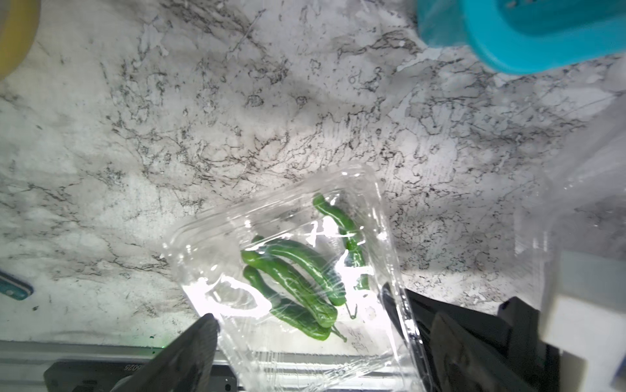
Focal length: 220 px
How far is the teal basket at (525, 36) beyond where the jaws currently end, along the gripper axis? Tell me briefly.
I'd say 4.5 centimetres.
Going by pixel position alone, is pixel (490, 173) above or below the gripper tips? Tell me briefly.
Pixel (490, 173) appears above the gripper tips in the photo.
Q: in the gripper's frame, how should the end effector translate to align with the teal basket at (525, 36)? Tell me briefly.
Move 8.4 centimetres right and 10.3 centimetres up.
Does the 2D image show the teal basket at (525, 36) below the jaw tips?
No.
